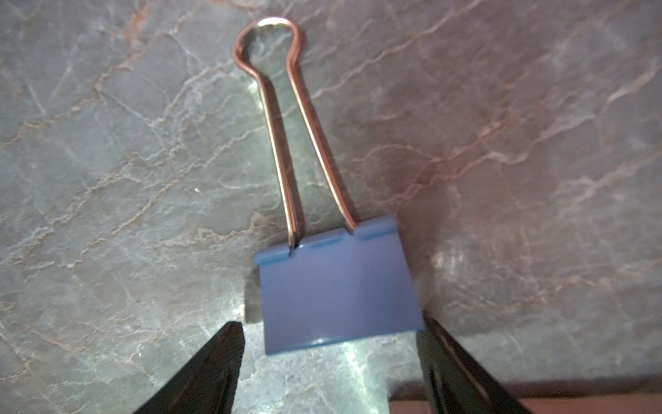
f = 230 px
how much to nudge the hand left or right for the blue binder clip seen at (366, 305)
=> Right 1.3 centimetres
